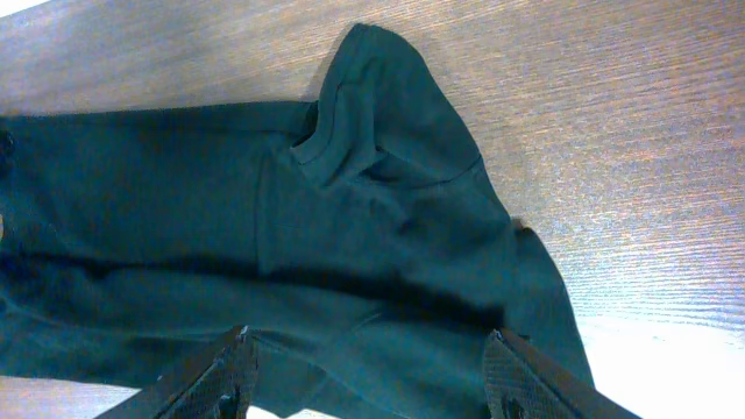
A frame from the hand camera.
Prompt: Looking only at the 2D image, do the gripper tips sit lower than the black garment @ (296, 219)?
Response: Yes.

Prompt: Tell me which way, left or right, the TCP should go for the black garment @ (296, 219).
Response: It's left for the black garment @ (296, 219).

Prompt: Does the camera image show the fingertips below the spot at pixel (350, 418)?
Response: No.

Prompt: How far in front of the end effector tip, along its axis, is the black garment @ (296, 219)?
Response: Close to 237 millimetres.

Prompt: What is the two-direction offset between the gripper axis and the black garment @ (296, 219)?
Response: Move 68 millimetres left and 81 millimetres down.

